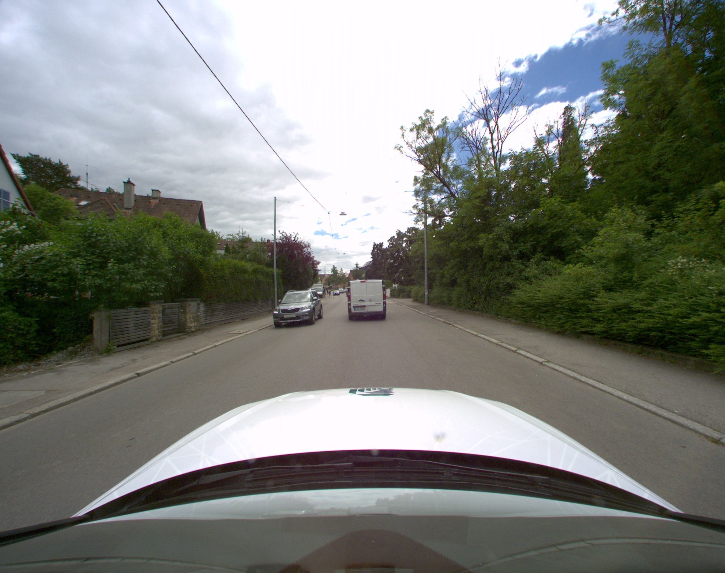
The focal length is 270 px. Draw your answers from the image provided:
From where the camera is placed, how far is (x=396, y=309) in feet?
65.8

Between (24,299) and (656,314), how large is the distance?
1337 cm

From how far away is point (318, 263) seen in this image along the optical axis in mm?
32399

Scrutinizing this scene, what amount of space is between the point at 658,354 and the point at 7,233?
1357 centimetres

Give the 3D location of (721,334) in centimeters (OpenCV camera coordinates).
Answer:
(552, 76, 423)

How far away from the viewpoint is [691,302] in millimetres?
4515

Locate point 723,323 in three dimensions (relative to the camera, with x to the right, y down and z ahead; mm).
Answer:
(5241, 567, 3996)

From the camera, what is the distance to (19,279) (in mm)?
6236

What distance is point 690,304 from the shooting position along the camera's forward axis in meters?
4.59

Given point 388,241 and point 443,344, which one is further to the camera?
point 388,241

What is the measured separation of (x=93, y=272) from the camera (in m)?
6.65

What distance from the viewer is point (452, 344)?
23.7 ft

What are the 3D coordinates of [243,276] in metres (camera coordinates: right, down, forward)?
(-6.60, -0.45, 14.47)

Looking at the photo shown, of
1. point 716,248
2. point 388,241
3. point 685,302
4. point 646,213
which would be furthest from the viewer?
point 388,241

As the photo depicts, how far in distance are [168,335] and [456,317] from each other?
1151 centimetres

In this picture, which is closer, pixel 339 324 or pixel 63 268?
pixel 63 268

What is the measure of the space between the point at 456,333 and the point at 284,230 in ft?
64.7

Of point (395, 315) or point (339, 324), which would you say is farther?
point (395, 315)

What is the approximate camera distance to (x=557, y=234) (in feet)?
35.7

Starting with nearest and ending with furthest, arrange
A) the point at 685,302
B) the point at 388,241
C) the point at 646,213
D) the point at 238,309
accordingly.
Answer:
1. the point at 685,302
2. the point at 646,213
3. the point at 238,309
4. the point at 388,241

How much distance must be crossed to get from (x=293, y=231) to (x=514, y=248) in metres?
18.3

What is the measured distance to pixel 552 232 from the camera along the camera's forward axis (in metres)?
10.5

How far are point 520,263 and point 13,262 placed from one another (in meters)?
15.4
